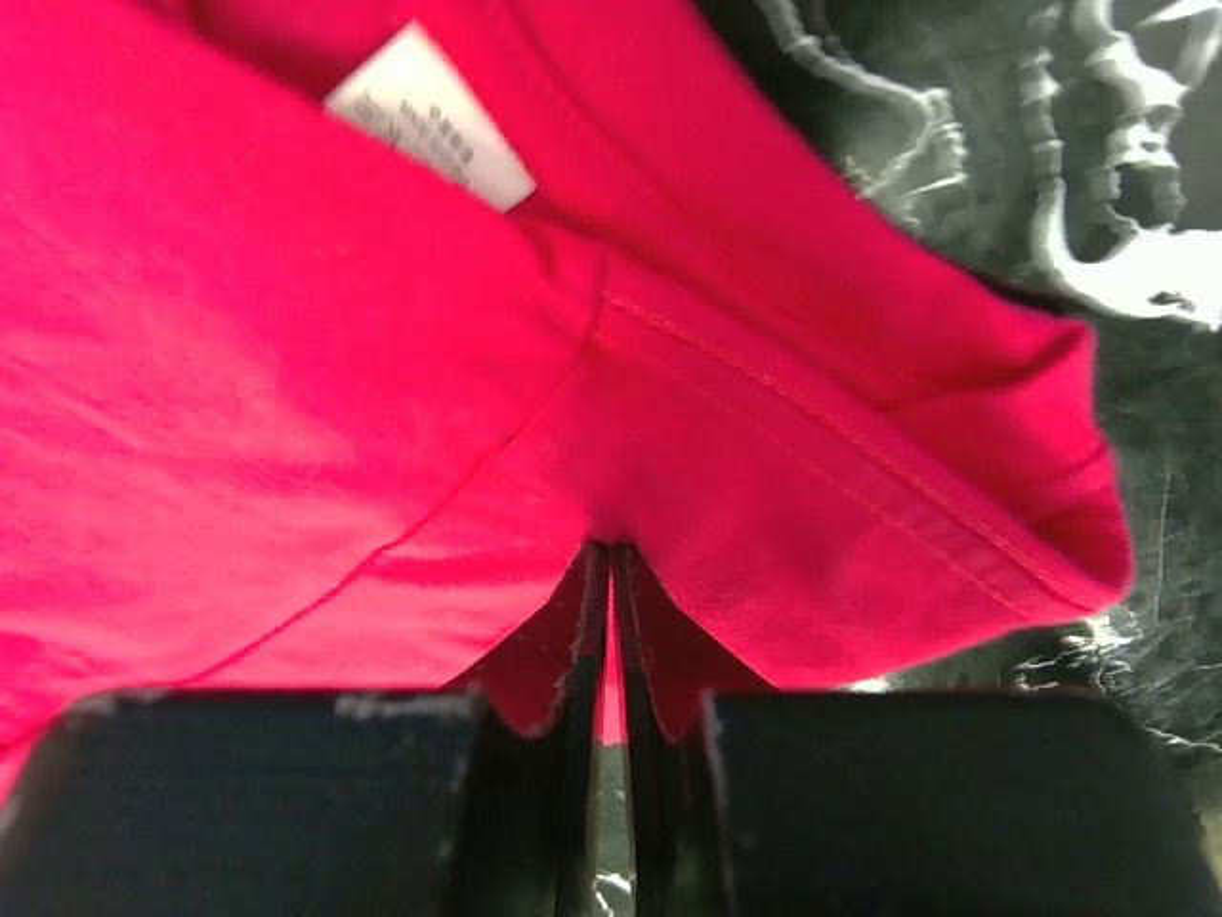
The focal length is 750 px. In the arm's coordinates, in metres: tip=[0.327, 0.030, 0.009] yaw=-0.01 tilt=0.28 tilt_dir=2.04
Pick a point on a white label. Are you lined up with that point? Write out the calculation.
White label: pixel (430, 115)
Spot straight below the gripper: (609, 564)
Error right in the image: about -0.022 m
Error up in the image: about 0.083 m
Image right, in the arm's axes = (cos(yaw), sin(yaw)) = (cos(-0.01), sin(-0.01)) = (1.000, -0.010)
Image up, in the arm's axes = (-sin(yaw), cos(yaw)) = (0.010, 1.000)
Move = error right * image right + error up * image up = -0.022 * (1.000, -0.010) + 0.083 * (0.010, 1.000) = (-0.021, 0.083) m
Target = tip + move = (0.327, 0.030) + (-0.021, 0.083) = (0.306, 0.113) m
Length of the move = sqrt((-0.021)^2 + 0.083^2) = 0.086 m
Lined up (within 0.02 m)? 0.086 >= 0.02, so no
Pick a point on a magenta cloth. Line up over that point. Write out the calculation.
Magenta cloth: pixel (631, 440)
Spot straight below the gripper: (609, 564)
Error right in the image: about 0.005 m
Error up in the image: about 0.033 m
Image right, in the arm's axes = (cos(yaw), sin(yaw)) = (cos(-0.01), sin(-0.01)) = (1.000, -0.010)
Image up, in the arm's axes = (-sin(yaw), cos(yaw)) = (0.010, 1.000)
Move = error right * image right + error up * image up = 0.005 * (1.000, -0.010) + 0.033 * (0.010, 1.000) = (0.005, 0.033) m
Target = tip + move = (0.327, 0.030) + (0.005, 0.033) = (0.332, 0.063) m
Length of the move = sqrt(0.005^2 + 0.033^2) = 0.033 m
Lined up before the move (within 0.02 m)? 0.033 >= 0.02, so no
